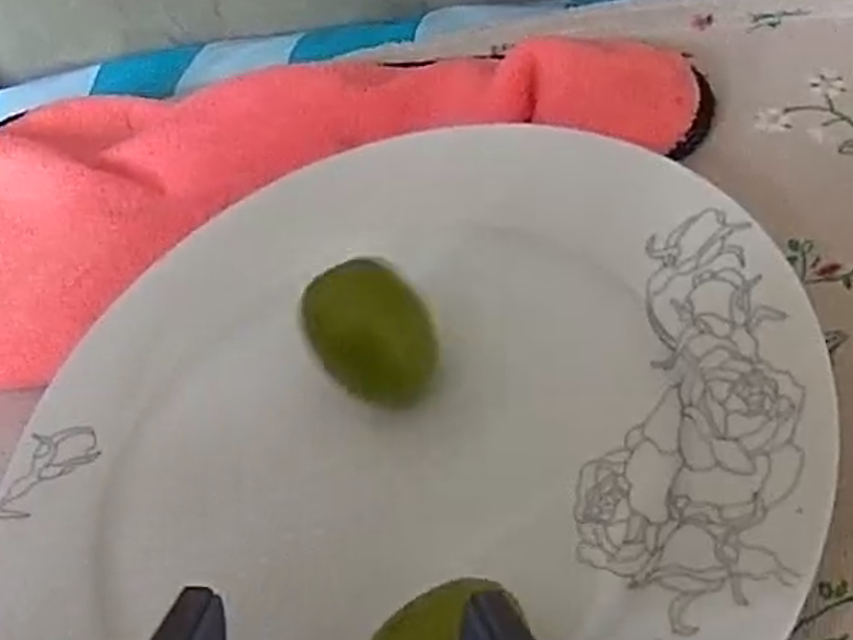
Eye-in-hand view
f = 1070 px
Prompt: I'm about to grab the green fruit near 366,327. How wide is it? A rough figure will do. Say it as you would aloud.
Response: three centimetres

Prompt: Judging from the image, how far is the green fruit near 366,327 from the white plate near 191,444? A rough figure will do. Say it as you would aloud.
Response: six centimetres

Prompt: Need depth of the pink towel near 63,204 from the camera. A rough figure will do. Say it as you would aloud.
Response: thirty-three centimetres

